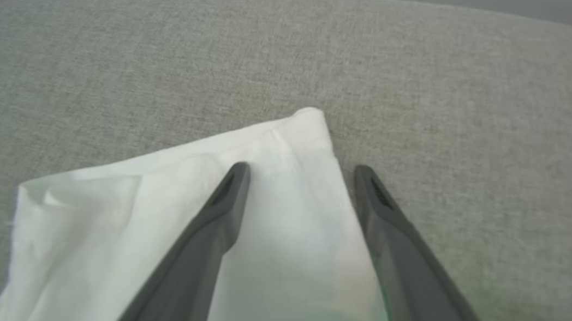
### which is nearer, the white sleeve at (x=120, y=209) or the surface at (x=229, y=0)
Answer in a sentence.
The white sleeve at (x=120, y=209) is nearer the lens.

### If you stretched a string from the surface at (x=265, y=124) straight to the white sleeve at (x=120, y=209), how long would it be? Answer in a sentence.
It's about 7 centimeters.

### In this image, which is closer: the surface at (x=17, y=20) or the surface at (x=265, y=124)? Answer in a sentence.
The surface at (x=265, y=124) is closest.

### Depth difference? the surface at (x=124, y=50) vs. the surface at (x=32, y=241). Tell me briefly.
4 centimeters farther.

### How far into the scene is the surface at (x=353, y=46), counting from the camera? Tell me briefly.
Estimated at 14 centimeters.

### Estimate the camera's range to the surface at (x=79, y=121). Answer in a sentence.
I'd say 13 centimeters.

